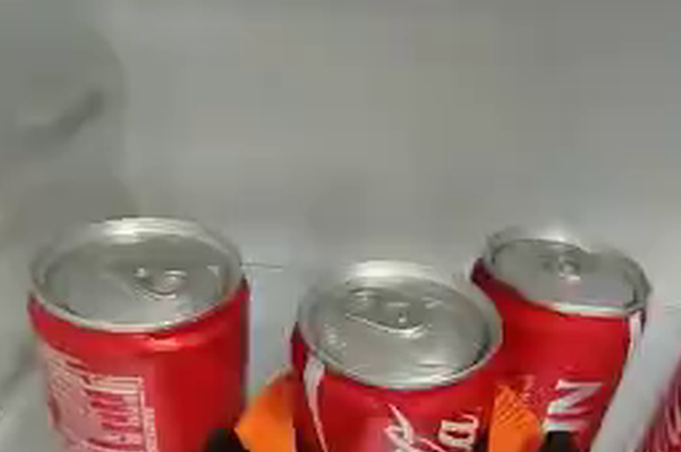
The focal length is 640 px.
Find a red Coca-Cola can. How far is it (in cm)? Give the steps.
Location: (395, 344)
Edges: (299, 440), (482, 440)
Size in the image = 482 - 299 = 183 px
Actual size: about 4.4 cm
Distance = focal length * actual size / size in the image = 640 * 4.4 / 183 = 15.4 cm
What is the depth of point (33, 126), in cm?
25.1
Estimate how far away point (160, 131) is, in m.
0.34
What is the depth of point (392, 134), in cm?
35.2
